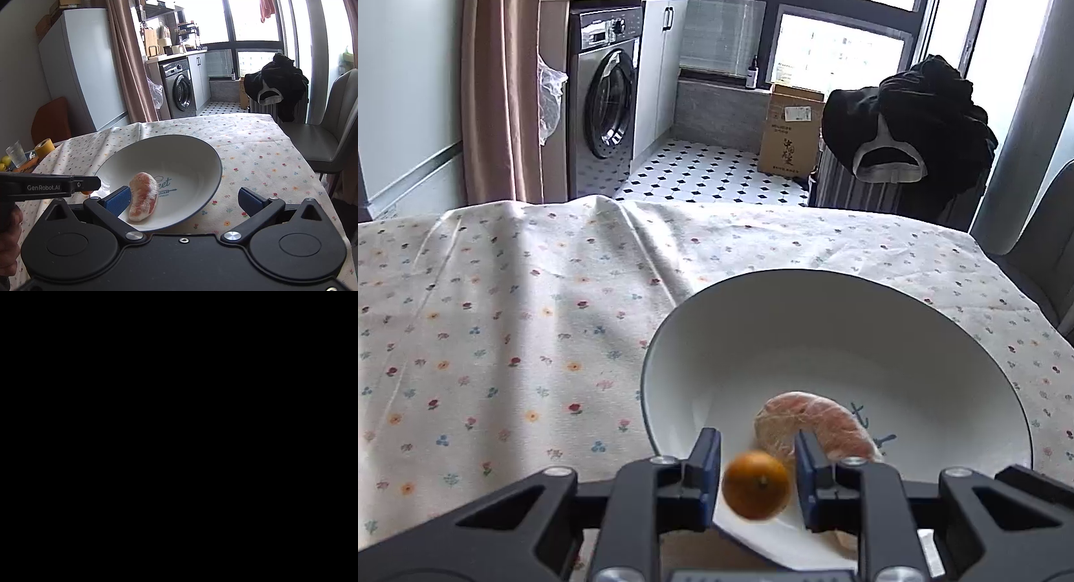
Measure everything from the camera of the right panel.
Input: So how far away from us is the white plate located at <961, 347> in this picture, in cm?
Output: roughly 25.5 centimeters
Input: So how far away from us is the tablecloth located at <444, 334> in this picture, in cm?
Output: roughly 26.3 centimeters
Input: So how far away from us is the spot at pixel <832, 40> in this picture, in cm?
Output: roughly 229.6 centimeters
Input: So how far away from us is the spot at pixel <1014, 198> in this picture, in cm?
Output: roughly 104.0 centimeters
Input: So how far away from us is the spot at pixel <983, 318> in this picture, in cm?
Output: roughly 33.8 centimeters
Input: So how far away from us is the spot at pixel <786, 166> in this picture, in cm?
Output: roughly 229.7 centimeters
